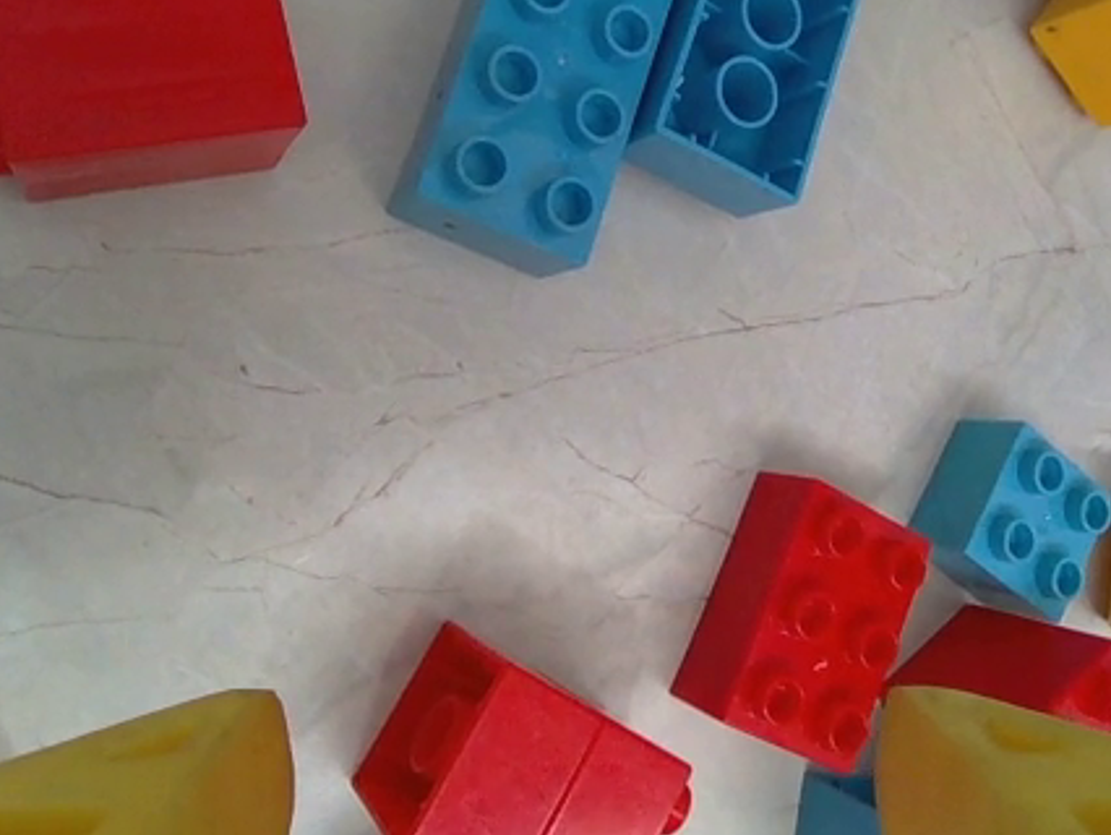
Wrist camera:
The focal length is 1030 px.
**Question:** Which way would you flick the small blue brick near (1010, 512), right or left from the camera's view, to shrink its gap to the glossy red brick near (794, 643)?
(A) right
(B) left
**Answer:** B

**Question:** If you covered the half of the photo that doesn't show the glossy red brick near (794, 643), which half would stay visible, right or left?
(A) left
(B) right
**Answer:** B

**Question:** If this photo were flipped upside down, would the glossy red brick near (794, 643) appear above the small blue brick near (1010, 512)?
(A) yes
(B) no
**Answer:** A

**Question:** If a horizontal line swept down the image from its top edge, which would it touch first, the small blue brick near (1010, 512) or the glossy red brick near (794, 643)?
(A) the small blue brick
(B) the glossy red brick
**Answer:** A

